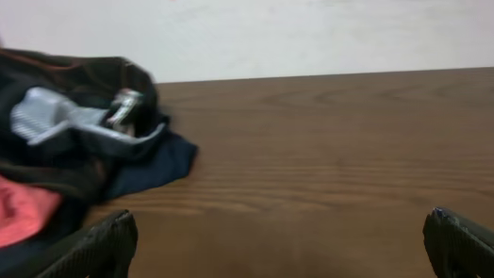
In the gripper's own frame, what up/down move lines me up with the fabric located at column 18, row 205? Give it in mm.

down by 118 millimetres

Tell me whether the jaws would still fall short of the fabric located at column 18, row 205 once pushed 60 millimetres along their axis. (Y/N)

Y

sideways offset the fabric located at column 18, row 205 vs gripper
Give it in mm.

left by 232 millimetres

